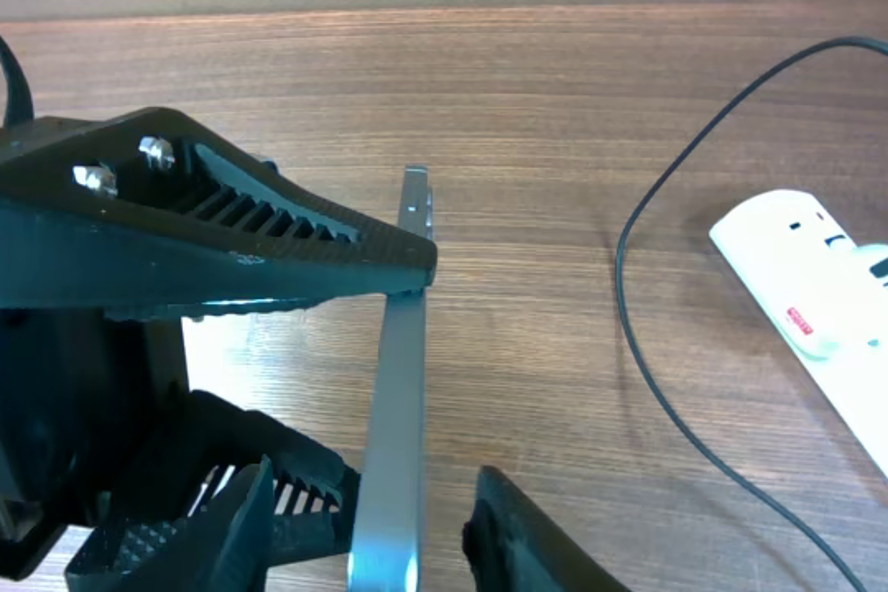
Q: What's the approach distance from the fingertips to the white adapter at (832, 306)?
A. 56mm B. 104mm C. 194mm D. 30mm
A: C.
Q: Should the end effector go left or right so it's aligned with the white adapter at (832, 306)?
A. left B. right
A: B.
